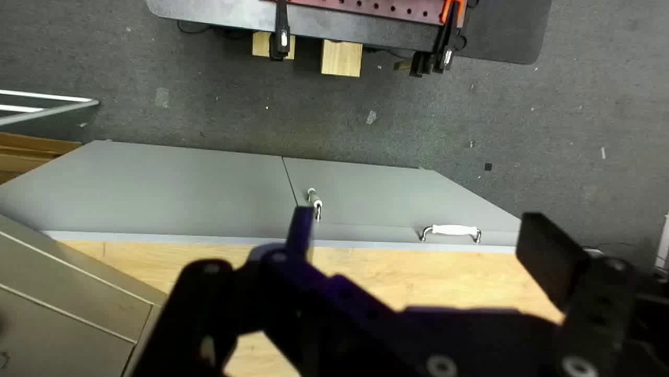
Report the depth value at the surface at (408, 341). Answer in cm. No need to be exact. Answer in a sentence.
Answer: The surface at (408, 341) lies at roughly 8cm from the camera.
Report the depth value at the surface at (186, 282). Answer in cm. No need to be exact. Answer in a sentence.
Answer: The surface at (186, 282) lies at roughly 11cm from the camera.
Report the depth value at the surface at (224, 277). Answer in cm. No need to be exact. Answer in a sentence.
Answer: The surface at (224, 277) lies at roughly 11cm from the camera.
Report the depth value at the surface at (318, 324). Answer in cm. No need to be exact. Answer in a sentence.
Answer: The surface at (318, 324) lies at roughly 9cm from the camera.
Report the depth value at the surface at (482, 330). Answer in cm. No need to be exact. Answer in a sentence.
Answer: The surface at (482, 330) lies at roughly 9cm from the camera.
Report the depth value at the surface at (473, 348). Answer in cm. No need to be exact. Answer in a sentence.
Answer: The surface at (473, 348) lies at roughly 9cm from the camera.
